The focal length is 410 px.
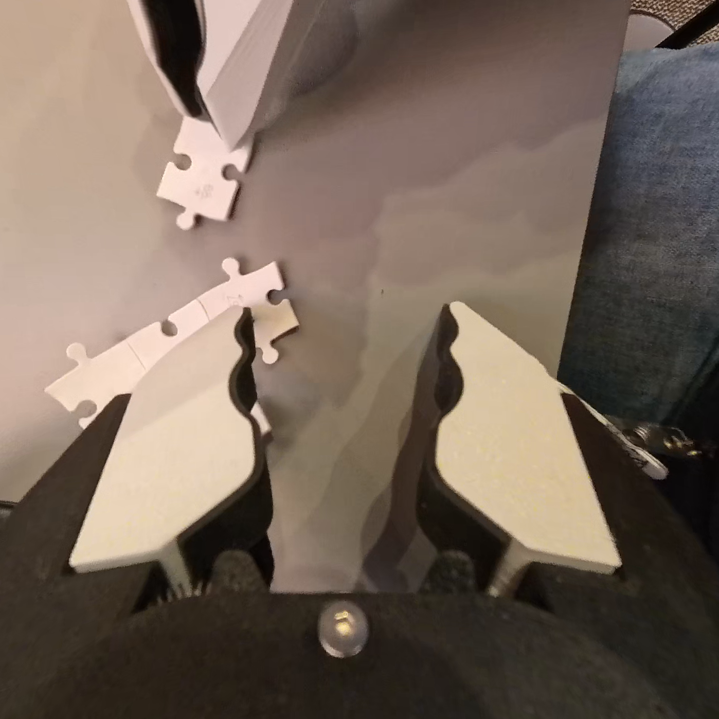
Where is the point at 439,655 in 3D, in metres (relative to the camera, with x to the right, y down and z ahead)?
(0.009, 0.033, 0.049)

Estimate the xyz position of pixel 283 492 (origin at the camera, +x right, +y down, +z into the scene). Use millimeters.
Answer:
(-29, 49, 157)

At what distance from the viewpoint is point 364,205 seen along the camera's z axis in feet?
0.46

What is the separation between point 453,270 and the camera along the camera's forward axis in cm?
14.4

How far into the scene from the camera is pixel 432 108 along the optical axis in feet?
0.44

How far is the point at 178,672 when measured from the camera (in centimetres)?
4.7

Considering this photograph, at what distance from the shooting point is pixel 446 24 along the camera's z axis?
0.13 m

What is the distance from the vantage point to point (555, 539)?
64 millimetres

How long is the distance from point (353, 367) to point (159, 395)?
0.242 feet

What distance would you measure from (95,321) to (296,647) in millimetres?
140

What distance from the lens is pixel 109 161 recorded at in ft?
0.45

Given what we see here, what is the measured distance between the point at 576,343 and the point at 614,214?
0.06m

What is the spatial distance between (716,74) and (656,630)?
0.25 m

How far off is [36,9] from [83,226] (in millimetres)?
71

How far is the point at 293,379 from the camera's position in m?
0.15

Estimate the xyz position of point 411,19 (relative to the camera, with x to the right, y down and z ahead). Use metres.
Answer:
(0.017, -0.111, 0.130)

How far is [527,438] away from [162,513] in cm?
6.5

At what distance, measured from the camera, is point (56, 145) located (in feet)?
0.45
